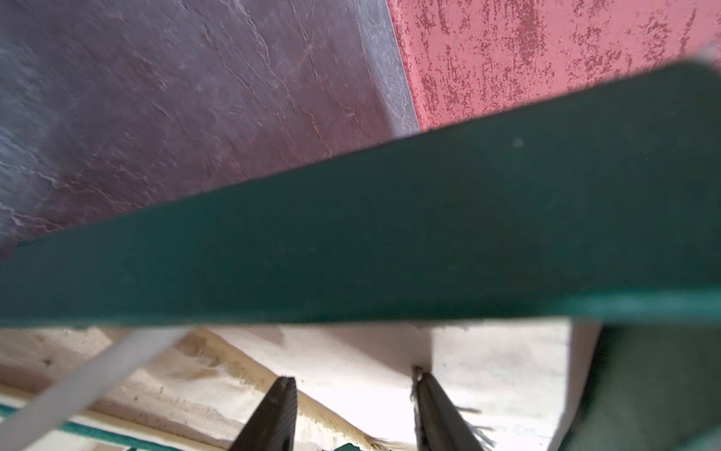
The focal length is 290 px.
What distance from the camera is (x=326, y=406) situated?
16.8 cm

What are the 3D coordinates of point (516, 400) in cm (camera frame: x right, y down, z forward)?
(5.4, 5.7, 10.3)

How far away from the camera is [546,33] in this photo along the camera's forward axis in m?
0.28

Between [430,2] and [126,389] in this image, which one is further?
[430,2]

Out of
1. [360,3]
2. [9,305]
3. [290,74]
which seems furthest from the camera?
[360,3]

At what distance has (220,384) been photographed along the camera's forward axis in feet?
0.41

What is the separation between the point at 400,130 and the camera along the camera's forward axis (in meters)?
0.36

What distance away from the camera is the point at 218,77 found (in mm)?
178

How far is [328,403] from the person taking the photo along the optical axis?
0.16m

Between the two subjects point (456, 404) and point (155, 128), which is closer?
point (456, 404)

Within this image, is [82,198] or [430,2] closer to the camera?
[82,198]

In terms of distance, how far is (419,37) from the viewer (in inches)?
13.57

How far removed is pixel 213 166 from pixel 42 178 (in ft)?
0.25

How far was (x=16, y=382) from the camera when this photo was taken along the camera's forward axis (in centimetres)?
9.0

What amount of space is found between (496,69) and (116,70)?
344 mm

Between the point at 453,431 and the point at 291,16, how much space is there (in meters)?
0.25

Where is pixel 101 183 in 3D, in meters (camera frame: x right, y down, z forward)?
(-0.128, -0.019, 0.141)

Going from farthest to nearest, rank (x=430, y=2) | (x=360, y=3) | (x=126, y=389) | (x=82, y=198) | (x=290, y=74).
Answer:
1. (x=430, y=2)
2. (x=360, y=3)
3. (x=290, y=74)
4. (x=82, y=198)
5. (x=126, y=389)

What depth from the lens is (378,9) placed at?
0.29 m

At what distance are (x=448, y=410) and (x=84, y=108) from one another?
18.7 centimetres

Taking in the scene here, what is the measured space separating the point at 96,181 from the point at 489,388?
19.1 cm

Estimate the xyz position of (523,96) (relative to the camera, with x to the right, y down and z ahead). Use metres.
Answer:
(0.186, -0.138, 0.338)

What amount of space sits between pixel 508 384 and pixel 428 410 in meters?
0.03
